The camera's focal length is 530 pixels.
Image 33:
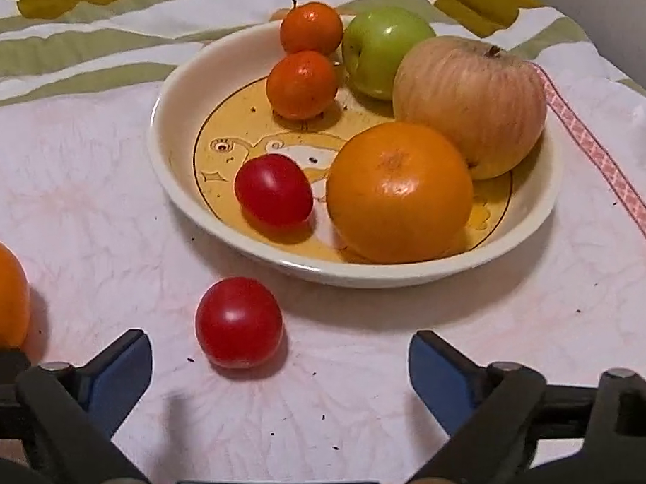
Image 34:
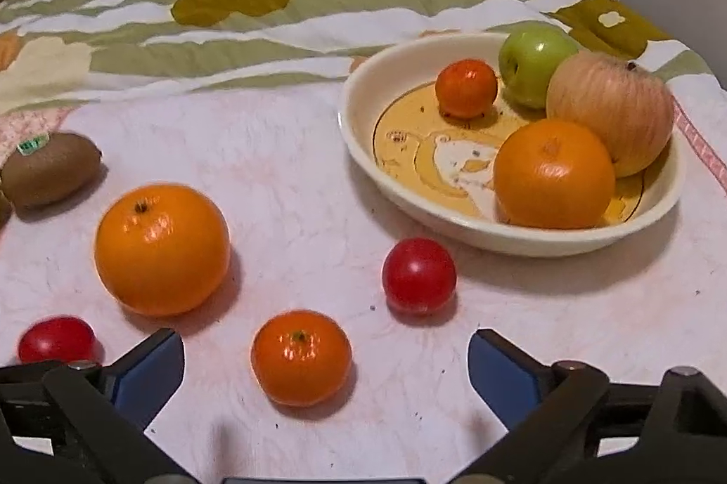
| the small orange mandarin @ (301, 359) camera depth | 17.8 cm |
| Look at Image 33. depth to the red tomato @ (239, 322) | 17.7 cm |
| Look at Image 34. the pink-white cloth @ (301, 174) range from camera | 29.0 cm |
